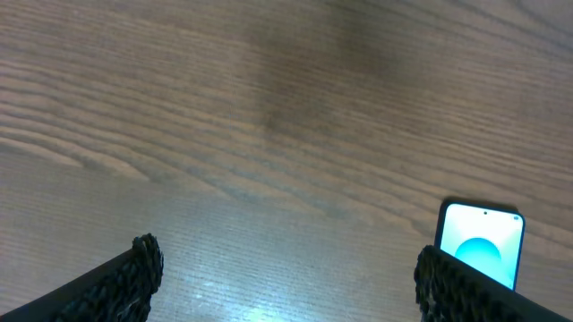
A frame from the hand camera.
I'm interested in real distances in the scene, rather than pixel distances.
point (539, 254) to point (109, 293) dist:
35.0 cm.
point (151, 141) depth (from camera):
26.3 cm.
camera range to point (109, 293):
7.7 cm.
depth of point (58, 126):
26.0 cm.
